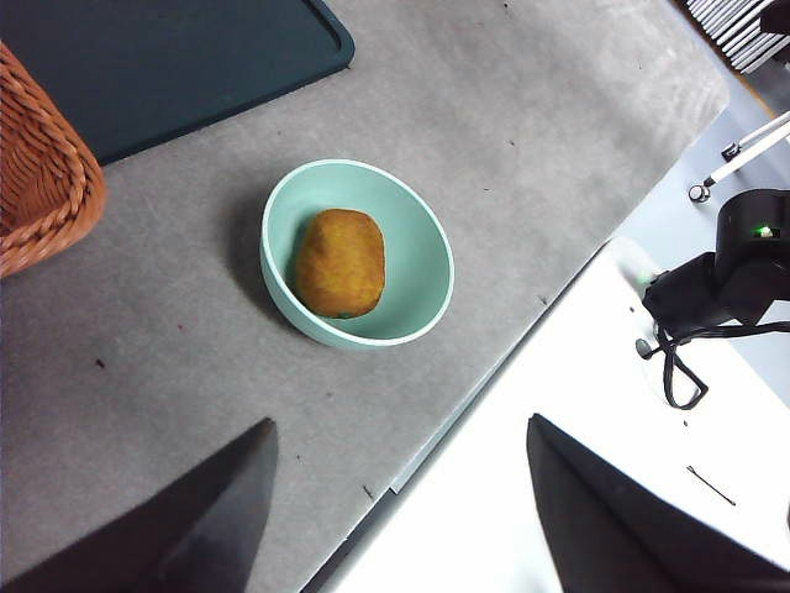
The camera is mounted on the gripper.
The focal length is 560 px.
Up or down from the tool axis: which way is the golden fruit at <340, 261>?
down

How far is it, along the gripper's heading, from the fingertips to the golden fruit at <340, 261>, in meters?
0.206 meters

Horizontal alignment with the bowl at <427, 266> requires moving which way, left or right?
right

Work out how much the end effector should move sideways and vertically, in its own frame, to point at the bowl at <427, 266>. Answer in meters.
0.014 meters right and 0.038 meters down

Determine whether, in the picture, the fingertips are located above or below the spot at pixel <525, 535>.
above

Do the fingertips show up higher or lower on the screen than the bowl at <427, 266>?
lower

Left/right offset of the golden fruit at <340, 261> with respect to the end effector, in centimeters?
3.8 centimeters left

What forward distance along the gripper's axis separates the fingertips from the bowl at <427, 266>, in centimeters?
24.4 centimeters

